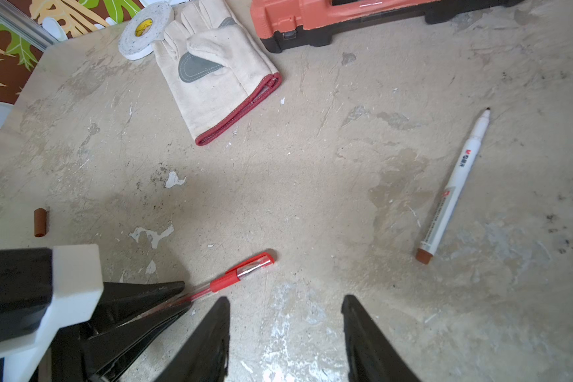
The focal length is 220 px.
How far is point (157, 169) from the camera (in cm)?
29.5
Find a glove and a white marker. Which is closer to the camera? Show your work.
Glove: at (221, 76), depth ≈ 29.0 cm
White marker: at (453, 189), depth ≈ 17.1 cm
Compare the depths: 17.1 < 29.0
Answer: white marker
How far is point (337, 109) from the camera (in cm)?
23.5
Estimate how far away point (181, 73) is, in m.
0.323
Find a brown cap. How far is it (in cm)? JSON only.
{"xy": [424, 255], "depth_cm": 16.5}
